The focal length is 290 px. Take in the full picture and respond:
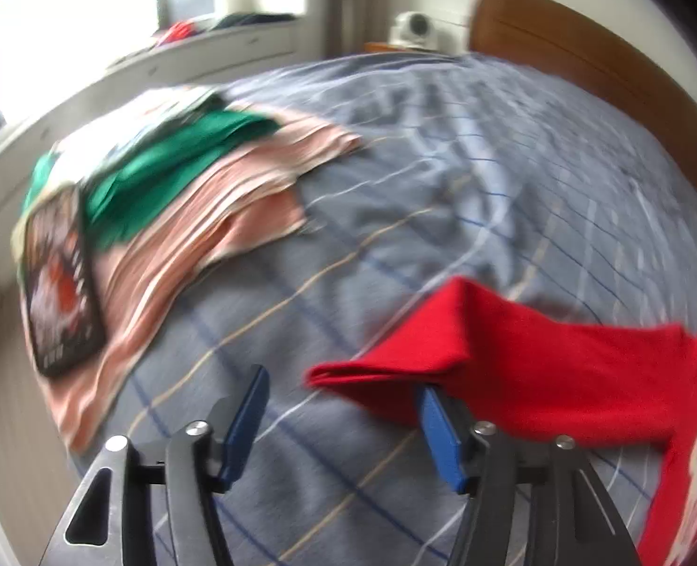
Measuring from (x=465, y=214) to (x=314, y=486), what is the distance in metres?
0.219

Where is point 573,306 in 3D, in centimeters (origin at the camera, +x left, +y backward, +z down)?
(-17.6, -17.6, 1.6)

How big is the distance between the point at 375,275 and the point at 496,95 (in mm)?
660

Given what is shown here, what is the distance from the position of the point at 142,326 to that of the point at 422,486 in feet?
0.570

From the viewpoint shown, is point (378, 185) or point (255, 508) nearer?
point (255, 508)

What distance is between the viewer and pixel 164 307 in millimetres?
148

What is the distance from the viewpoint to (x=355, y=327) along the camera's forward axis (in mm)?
152

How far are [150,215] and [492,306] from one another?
23.5 cm

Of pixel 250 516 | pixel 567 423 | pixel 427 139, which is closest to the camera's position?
pixel 250 516

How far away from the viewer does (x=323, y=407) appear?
12.7 centimetres

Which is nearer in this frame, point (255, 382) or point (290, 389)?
point (255, 382)

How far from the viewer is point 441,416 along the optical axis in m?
0.081

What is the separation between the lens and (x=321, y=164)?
0.788 ft

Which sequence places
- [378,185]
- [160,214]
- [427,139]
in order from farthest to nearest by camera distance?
[427,139] → [378,185] → [160,214]

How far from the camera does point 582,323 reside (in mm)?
168

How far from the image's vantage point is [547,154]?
0.339 m

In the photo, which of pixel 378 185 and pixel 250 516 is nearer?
pixel 250 516

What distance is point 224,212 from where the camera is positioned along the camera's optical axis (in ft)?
0.555

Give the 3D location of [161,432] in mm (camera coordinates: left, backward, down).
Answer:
(94, -110, 75)

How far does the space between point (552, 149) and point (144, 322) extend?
0.577 metres

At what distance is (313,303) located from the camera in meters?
0.158

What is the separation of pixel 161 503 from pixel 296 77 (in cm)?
63.7

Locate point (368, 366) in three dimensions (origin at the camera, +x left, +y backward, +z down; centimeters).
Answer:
(-0.8, -10.9, 3.2)
